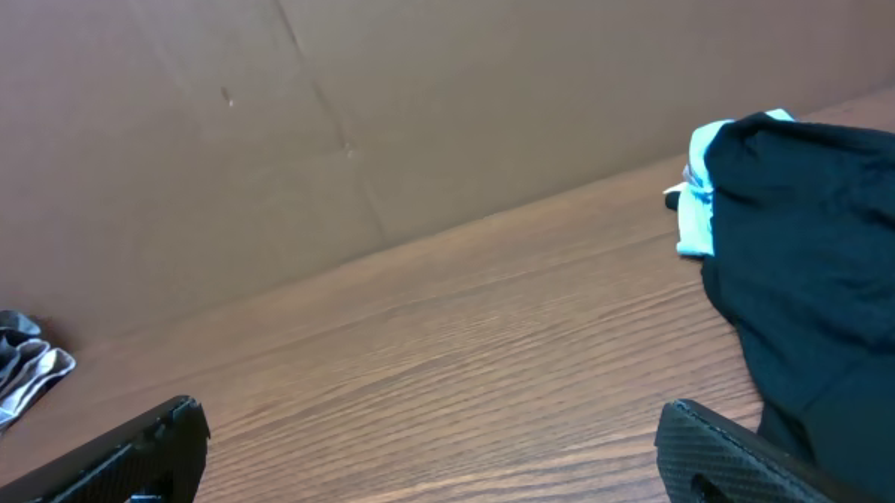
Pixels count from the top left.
**Tell me whether the black fabric near column 809, row 269 is left or right of the end effector.**
Looks like right.

**Along the gripper's pointing direction, how far is the fingertip plane from the black fabric near column 809, row 269? Roughly is fine.**
Around 0.21 m forward.

